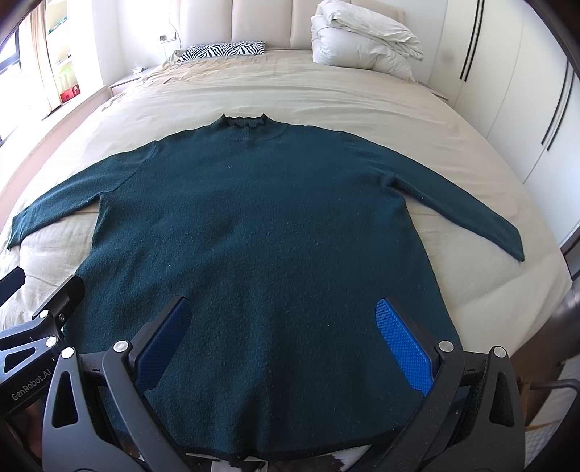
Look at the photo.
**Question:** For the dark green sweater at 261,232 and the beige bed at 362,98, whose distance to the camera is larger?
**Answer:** beige bed

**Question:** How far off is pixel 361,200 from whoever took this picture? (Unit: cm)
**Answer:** 31.4

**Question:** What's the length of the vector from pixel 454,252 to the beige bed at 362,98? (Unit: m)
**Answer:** 0.573

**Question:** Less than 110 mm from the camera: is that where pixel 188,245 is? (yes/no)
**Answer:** no

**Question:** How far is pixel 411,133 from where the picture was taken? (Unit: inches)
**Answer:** 19.0

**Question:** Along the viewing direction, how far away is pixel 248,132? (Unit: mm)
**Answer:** 416

